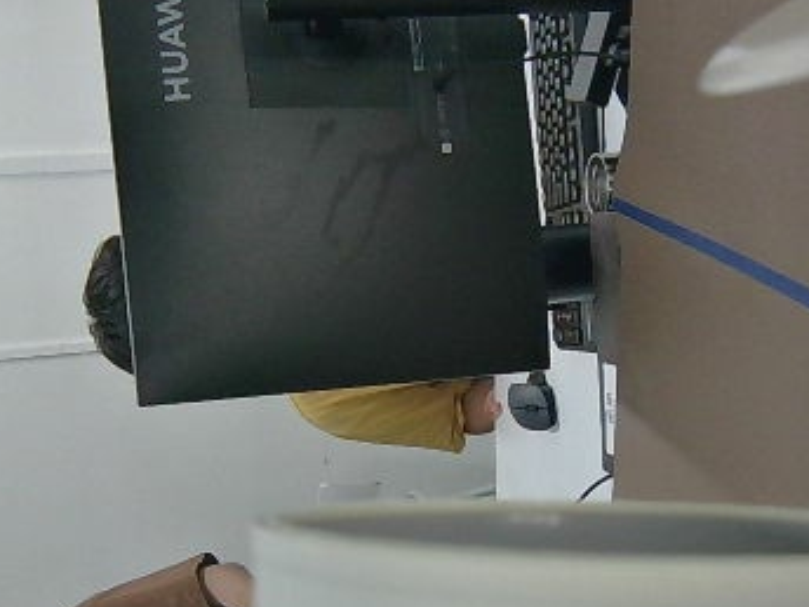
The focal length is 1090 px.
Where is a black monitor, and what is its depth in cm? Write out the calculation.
Location: (328, 156)
Endpoints: (111, 127), (526, 90)
Apparent size = sqrt((526 - 111)^2 + (127 - 90)^2) = 417 px
Physical size ≈ 31.5 cm
Distance = focal length * physical size / apparent size = 1090 * 31.5 / 417 = 82.3 cm
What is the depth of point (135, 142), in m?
0.772
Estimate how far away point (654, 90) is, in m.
0.700
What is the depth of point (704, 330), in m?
0.671
